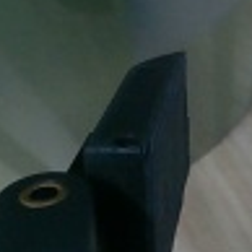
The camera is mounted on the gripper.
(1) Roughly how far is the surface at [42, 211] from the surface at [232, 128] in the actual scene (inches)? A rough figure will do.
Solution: 5 inches
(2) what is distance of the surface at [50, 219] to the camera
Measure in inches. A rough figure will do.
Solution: 3 inches
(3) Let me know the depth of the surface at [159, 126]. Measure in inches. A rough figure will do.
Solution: 3 inches
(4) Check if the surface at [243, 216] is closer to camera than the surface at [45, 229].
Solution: no
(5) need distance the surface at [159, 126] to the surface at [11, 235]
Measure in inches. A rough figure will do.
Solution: 1 inch
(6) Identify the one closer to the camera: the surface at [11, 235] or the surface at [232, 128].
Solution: the surface at [11, 235]
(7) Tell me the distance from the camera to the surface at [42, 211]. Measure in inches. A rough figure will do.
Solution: 3 inches
